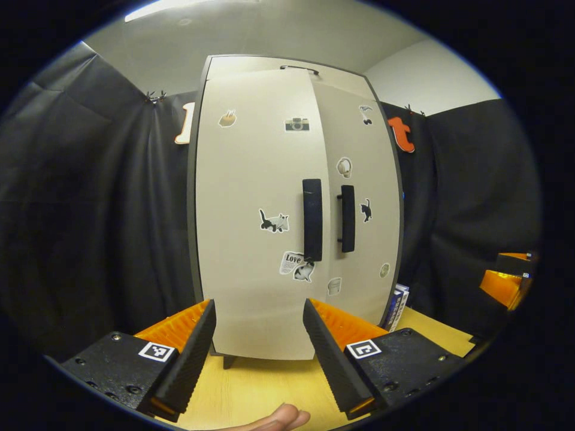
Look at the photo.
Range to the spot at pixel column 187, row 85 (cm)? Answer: ~83.1 centimetres.
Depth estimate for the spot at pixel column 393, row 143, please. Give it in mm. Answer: ~561 millimetres.
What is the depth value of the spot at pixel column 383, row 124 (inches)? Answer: ~22.3 inches.
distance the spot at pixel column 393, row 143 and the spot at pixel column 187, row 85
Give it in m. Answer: ~1.219 metres.
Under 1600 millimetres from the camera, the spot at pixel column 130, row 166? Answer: Yep.
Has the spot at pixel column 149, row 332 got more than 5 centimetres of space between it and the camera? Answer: Yep.
